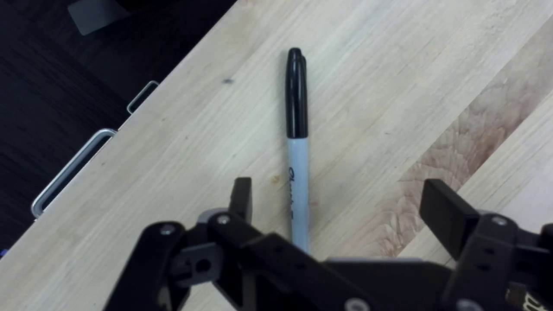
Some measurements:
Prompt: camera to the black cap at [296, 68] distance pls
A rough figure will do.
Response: Approximately 0.18 metres.

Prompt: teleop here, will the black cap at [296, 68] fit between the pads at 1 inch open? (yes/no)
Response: Yes.

